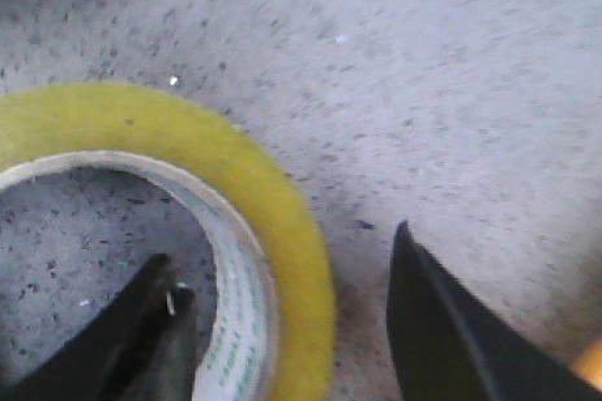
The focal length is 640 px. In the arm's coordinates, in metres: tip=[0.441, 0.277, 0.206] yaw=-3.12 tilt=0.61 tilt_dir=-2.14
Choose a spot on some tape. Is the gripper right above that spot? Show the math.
Tape: at (264, 367)
Going straight down, the gripper lands at: (237, 281)
Error right in the picture ≈ 0.007 m
Error up in the picture ≈ -0.020 m
Picture right, in the arm's axes = (cos(yaw), sin(yaw)) = (cos(-3.12), sin(-3.12)) = (-1.000, -0.022)
Picture up, in the arm's axes = (-sin(yaw), cos(yaw)) = (0.022, -1.000)
Move = error right × picture right + error up × picture up = 0.007 × (-1.000, -0.022) + (-0.020) × (0.022, -1.000) = (-0.007, 0.020) m
New position = tip + move = (0.441, 0.277) + (-0.007, 0.020) = (0.434, 0.297) m
Distance to move = √((-0.007)² + 0.020²) = 0.021 m
Lined up (within 0.02 m)? 0.021 ≥ 0.02, so no
